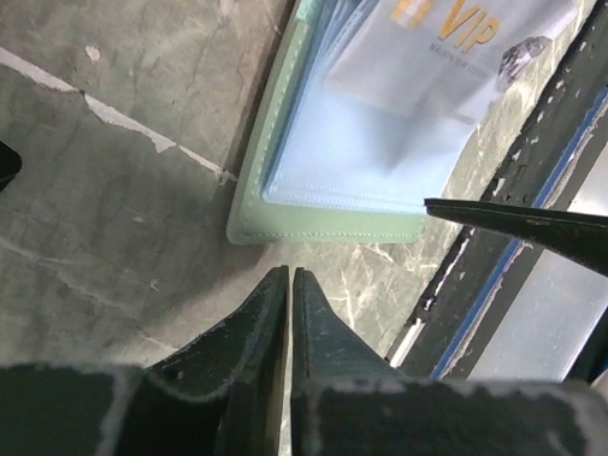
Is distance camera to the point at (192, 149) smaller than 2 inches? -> nope
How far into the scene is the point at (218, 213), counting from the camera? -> 14.0 centimetres
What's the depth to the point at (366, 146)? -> 15.6 centimetres
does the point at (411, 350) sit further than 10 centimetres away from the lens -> yep
